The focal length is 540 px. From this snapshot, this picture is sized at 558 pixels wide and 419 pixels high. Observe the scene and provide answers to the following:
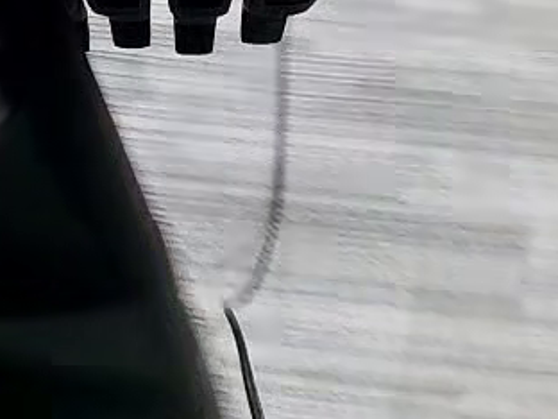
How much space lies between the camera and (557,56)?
0.715 m

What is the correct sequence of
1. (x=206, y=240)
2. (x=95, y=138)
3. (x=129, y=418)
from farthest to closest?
(x=206, y=240) > (x=129, y=418) > (x=95, y=138)

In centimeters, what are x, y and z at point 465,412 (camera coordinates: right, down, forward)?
(20.2, 22.5, 68.9)

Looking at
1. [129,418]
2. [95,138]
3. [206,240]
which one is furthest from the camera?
[206,240]

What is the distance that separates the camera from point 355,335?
67.2 cm

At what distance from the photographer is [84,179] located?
2.58 inches

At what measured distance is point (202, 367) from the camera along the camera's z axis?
10.7 cm

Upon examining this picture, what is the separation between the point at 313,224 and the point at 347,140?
10.9 cm

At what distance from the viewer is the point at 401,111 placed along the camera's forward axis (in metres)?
0.683

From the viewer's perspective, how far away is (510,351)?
698 millimetres

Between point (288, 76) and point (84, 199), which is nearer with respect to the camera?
point (84, 199)

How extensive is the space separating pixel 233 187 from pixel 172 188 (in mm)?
73

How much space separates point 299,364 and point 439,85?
1.220ft

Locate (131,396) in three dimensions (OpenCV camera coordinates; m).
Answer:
(-0.025, 0.031, 0.090)

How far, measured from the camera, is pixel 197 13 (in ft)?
0.404

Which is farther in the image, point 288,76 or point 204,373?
point 288,76

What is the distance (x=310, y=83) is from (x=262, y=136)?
0.089m

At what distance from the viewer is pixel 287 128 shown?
25.96 inches

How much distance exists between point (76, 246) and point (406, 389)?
2.180 feet

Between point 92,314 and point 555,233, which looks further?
point 555,233

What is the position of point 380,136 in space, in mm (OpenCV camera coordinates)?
(117, -89, 677)

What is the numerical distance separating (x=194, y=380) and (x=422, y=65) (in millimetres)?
653

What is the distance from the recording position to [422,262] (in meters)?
0.683
